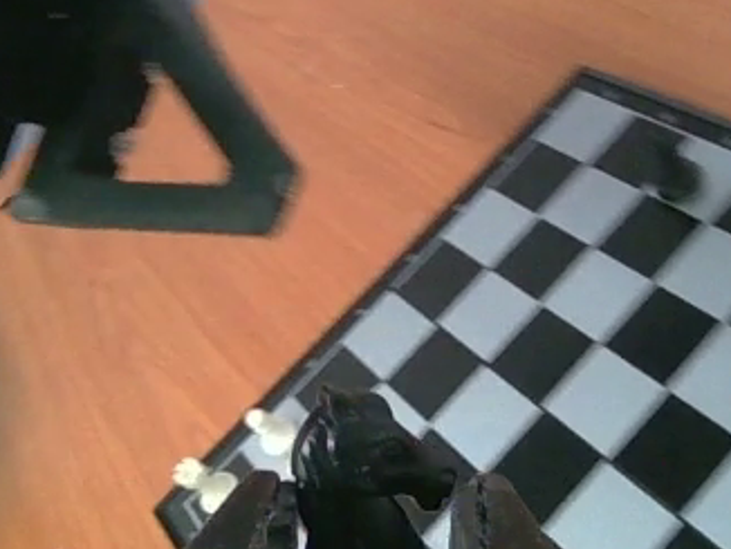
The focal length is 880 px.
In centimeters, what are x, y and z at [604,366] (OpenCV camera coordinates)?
(8.7, 3.3, 32.2)

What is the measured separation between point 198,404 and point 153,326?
6.9cm

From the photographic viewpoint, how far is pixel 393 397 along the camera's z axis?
360 mm

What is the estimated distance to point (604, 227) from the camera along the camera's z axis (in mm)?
355

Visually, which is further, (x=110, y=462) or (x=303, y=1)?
(x=303, y=1)

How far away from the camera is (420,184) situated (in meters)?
0.44

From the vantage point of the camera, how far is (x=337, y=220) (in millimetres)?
458

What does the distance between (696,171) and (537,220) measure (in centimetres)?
6.8

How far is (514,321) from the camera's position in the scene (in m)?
0.35

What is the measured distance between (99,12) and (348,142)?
0.30m

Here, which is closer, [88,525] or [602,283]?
[602,283]

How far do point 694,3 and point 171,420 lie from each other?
32.8 cm

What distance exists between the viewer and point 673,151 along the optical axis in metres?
0.33

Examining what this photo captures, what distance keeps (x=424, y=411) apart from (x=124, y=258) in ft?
0.83

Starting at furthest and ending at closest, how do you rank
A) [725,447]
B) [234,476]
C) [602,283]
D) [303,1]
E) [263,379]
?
[303,1] > [263,379] > [234,476] > [602,283] > [725,447]

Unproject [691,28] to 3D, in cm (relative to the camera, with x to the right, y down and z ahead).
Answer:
(15.7, -11.9, 41.3)

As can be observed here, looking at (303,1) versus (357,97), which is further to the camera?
(303,1)

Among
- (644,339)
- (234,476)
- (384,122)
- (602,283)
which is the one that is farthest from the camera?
(384,122)

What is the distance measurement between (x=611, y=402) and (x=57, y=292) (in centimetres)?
36.1

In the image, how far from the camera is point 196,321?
0.47 meters

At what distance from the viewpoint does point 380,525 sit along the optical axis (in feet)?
0.30

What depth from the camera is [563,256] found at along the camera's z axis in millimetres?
357

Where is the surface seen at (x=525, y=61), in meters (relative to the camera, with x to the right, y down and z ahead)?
(0.084, -0.112, 0.456)
